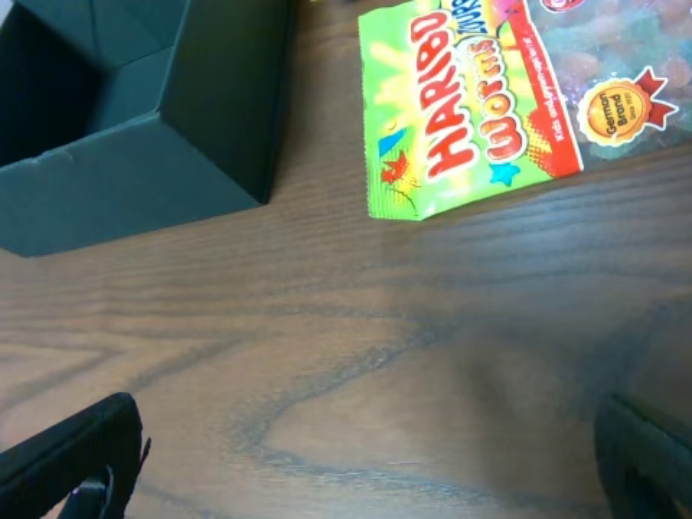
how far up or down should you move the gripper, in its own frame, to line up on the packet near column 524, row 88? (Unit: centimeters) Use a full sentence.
The up/down offset of the packet near column 524, row 88 from the tool axis, in the end effector's frame, is 5.4 cm up.
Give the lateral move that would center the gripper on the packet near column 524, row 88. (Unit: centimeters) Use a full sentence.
Measured sideways from the fingers, the position of the packet is 7.0 cm right.
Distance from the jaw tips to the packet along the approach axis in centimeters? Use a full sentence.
The forward distance from the fingertips along the gripper's pointing direction to the packet is 14.2 cm.
